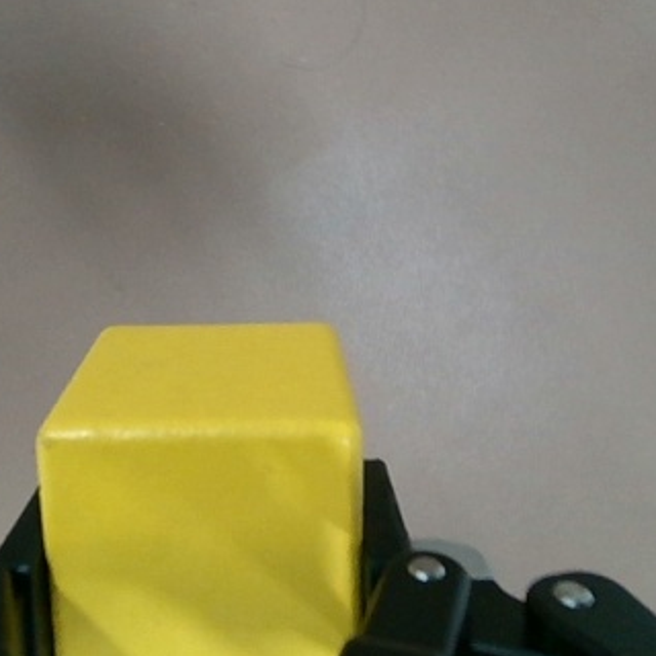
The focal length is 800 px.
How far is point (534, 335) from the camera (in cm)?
38.2
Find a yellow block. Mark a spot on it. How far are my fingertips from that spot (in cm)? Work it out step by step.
Where the fingertips would meet: at (217, 499), depth ≈ 16.4 cm
Yellow block: at (197, 447), depth ≈ 12.2 cm
Ahead = object depth − fingertip depth = 12.2 − 16.4 = -4.2 cm
Right of the fingertips ≈ 0.0 cm
Down from the fingertips ≈ -2.3 cm
Distance = √(ahead² + right² + down²) = √((-4.2)² + 0.0² + (-2.3)²) = 4.8 cm
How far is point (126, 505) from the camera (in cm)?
12.4
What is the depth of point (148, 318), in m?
0.379
